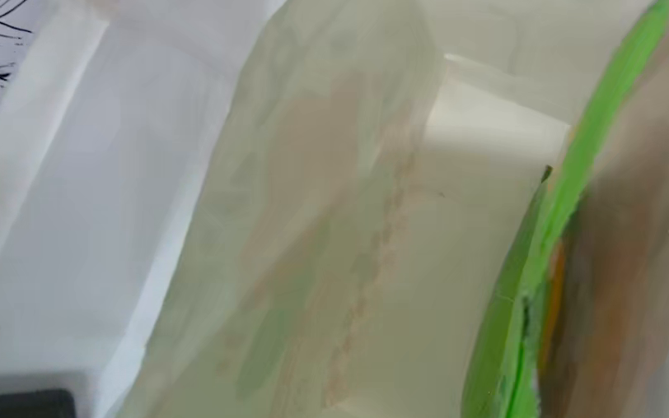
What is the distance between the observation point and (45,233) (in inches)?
5.68

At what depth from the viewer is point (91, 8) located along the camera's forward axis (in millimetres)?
133

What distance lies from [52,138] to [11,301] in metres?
0.035

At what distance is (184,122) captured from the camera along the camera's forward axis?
15.8 cm

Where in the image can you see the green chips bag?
(588, 154)

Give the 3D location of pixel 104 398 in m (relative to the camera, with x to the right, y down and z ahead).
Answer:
(-0.055, 0.044, 0.168)

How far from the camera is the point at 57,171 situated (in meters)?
0.140

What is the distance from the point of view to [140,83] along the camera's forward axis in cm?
14.5

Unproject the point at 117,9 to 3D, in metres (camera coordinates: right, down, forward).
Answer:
(-0.045, -0.042, 0.134)

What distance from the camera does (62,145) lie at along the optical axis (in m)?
0.139

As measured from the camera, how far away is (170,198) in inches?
6.37

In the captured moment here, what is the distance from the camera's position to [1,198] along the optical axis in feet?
0.456
